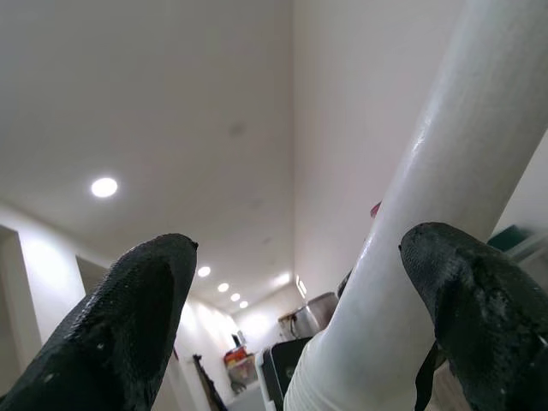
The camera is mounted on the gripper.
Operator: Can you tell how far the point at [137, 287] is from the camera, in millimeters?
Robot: 69 millimeters
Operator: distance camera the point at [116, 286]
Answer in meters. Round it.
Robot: 0.07 meters
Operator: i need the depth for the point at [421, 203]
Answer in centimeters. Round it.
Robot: 12 centimeters
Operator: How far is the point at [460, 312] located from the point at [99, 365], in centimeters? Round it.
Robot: 7 centimeters
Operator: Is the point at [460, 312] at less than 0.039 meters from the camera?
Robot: no
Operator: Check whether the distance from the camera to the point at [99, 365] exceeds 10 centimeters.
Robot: no
